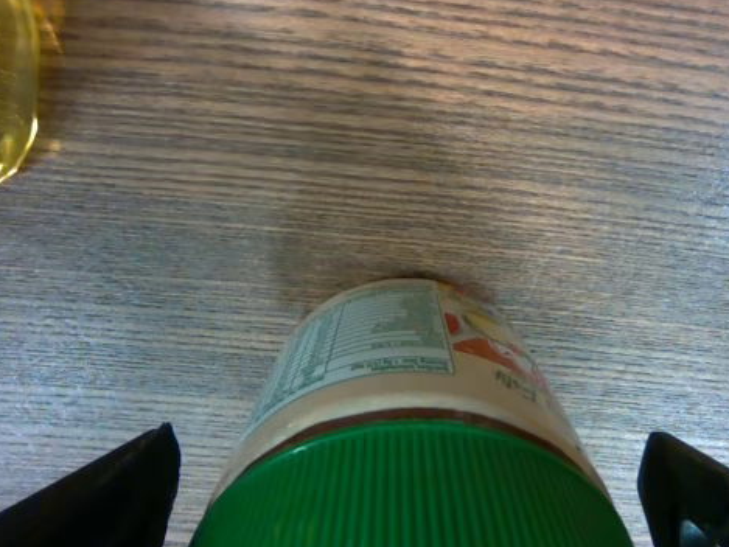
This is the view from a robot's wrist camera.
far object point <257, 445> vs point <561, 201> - Point <561, 201>.
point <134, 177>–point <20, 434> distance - 8.2 cm.
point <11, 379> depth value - 14.1 cm.
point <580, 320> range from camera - 12.5 cm.
